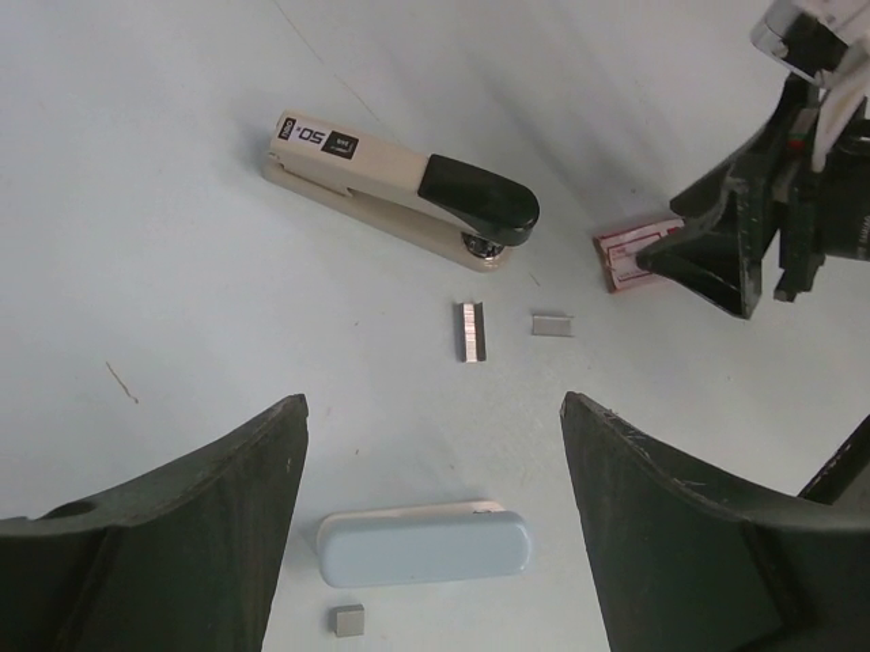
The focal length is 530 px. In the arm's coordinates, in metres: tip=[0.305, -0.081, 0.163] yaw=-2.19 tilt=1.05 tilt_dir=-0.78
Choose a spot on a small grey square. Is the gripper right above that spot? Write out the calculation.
Small grey square: pixel (350, 621)
Going straight down, the gripper lands at: (362, 402)
Error right in the picture ~ -0.004 m
Error up in the picture ~ -0.116 m
Picture right, in the arm's axes = (cos(yaw), sin(yaw)) = (cos(-2.19), sin(-2.19)) = (-0.580, -0.814)
Picture up, in the arm's axes = (-sin(yaw), cos(yaw)) = (0.814, -0.580)
Move = error right * picture right + error up * picture up = -0.004 * (-0.580, -0.814) + (-0.116) * (0.814, -0.580) = (-0.092, 0.071) m
New position = tip + move = (0.305, -0.081) + (-0.092, 0.071) = (0.213, -0.010) m
Length of the move = sqrt((-0.092)**2 + 0.071**2) = 0.116 m
Lined up (within 0.02 m)? 0.116 >= 0.02, so no
